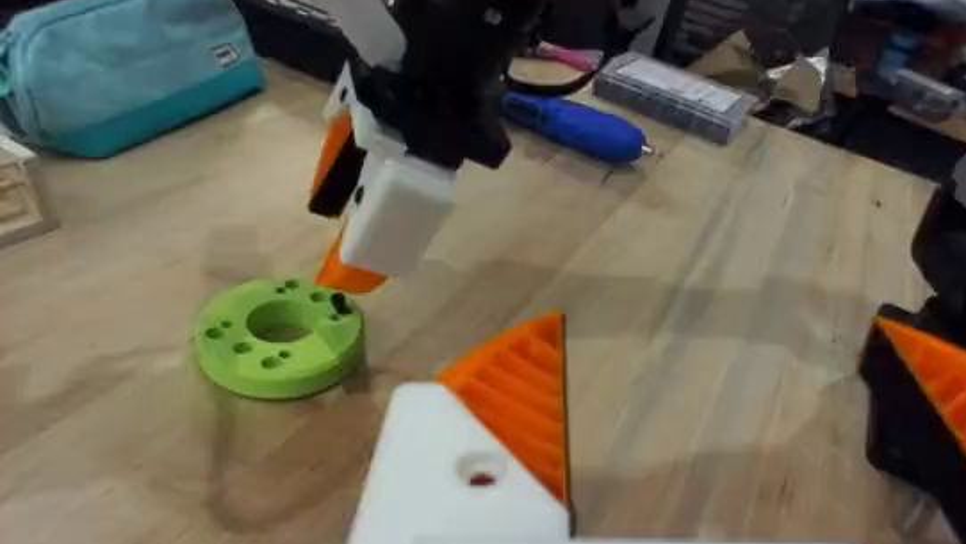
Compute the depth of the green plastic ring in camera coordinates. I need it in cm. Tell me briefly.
Approximately 38.4 centimetres.
